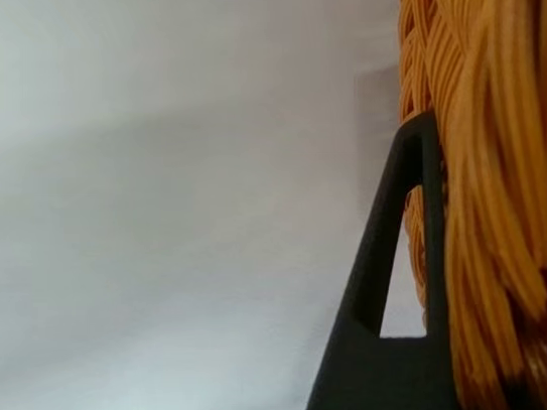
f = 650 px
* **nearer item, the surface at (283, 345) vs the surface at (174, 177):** The surface at (174, 177).
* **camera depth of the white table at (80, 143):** 15.0 cm.
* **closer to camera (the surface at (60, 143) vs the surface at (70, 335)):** The surface at (60, 143).
